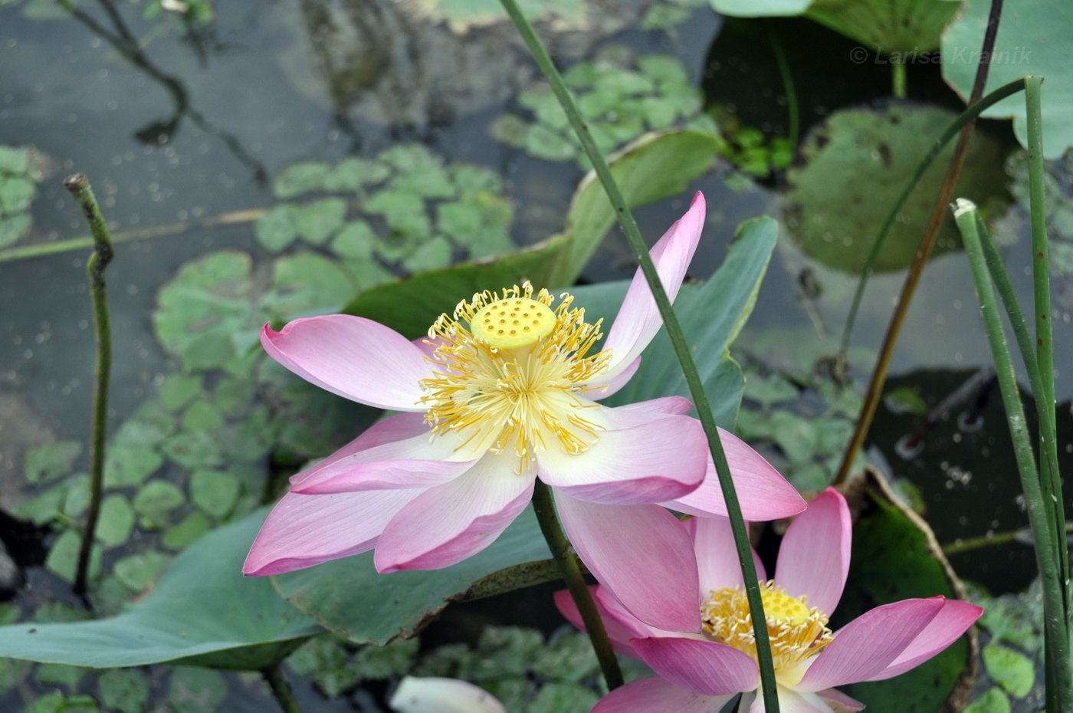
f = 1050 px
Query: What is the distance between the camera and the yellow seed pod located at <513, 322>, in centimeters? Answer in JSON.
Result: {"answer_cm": 42.8}
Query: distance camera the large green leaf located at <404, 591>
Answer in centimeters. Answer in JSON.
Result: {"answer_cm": 48.8}
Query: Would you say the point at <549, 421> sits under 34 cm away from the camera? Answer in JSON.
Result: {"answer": false}
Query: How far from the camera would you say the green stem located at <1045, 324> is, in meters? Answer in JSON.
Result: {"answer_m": 0.375}
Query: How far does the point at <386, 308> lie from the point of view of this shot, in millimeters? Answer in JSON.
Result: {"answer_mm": 668}
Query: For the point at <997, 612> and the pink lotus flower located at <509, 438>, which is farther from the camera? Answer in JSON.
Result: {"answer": "point at <997, 612>"}
